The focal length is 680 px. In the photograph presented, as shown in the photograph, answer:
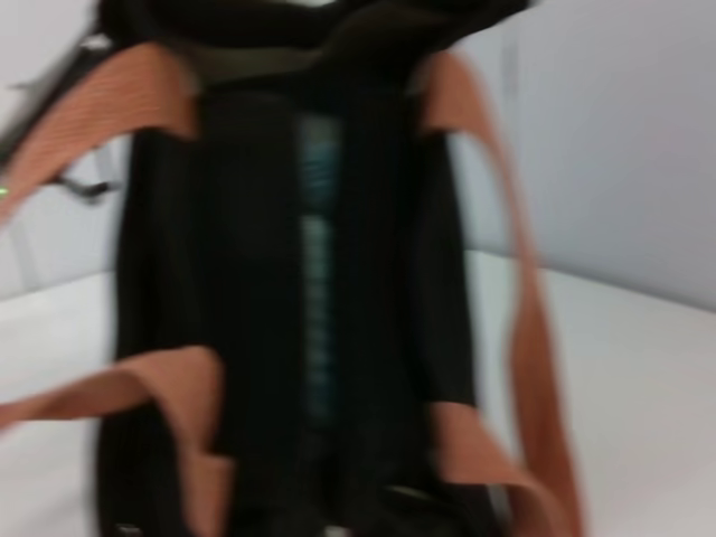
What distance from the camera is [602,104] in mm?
607

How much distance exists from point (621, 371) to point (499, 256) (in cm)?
27.6

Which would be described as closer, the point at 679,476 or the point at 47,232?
the point at 679,476

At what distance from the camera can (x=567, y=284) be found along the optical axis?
2.299ft

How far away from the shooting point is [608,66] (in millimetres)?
589

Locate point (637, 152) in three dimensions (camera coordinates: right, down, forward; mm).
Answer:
(238, -103, 600)

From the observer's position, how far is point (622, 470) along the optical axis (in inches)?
16.91

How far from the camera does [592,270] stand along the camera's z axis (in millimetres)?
698

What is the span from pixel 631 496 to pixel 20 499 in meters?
0.396

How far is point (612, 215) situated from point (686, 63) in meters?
0.153

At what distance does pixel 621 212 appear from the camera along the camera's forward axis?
63.6 centimetres

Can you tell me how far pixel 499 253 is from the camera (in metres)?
0.793

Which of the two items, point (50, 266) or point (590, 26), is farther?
point (50, 266)

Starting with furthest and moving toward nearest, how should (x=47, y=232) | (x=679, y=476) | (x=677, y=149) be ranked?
(x=47, y=232)
(x=677, y=149)
(x=679, y=476)

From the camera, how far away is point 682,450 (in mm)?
439

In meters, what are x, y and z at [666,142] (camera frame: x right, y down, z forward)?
(0.254, -0.108, 0.578)

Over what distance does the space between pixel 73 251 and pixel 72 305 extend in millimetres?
103
